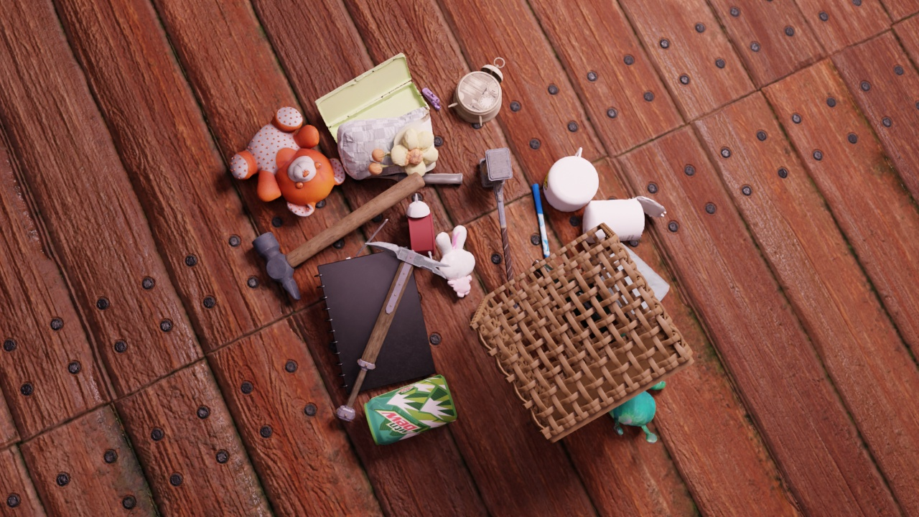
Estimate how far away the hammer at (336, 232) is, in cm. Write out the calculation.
Edge pixels: (287, 291), (417, 173)
Real size parallel to the image plane: about 30.9 cm
Size in pixels = sqrt((417 - 287)^2 + (291 - 173)^2) = 176 px
Focal length: about 660 px
Depth = focal length * real size / size in pixels = 660 * 30.9 / 176 = 115.9 cm
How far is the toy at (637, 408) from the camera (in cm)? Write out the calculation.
Edge pixels: (655, 384), (655, 442)
Real size parallel to the image plane: about 10.4 cm
Size in pixels = 442 - 384 = 58 px
Depth = focal length * real size / size in pixels = 660 * 10.4 / 58 = 118.3 cm
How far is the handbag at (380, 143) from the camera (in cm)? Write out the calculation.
Edge pixels: (339, 156), (434, 138)
Real size parallel to the image plane: about 17.0 cm
Size in pixels = sqrt((434 - 339)^2 + (156 - 138)^2) = 97 px
Depth = focal length * real size / size in pixels = 660 * 17.0 / 97 = 115.7 cm
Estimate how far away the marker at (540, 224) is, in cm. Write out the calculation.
Edge pixels: (535, 183), (547, 257)
Real size parallel to the image plane: about 13.9 cm
Size in pixels = sqrt((547 - 535)^2 + (257 - 183)^2) = 75 px
Depth = focal length * real size / size in pixels = 660 * 13.9 / 75 = 122.3 cm
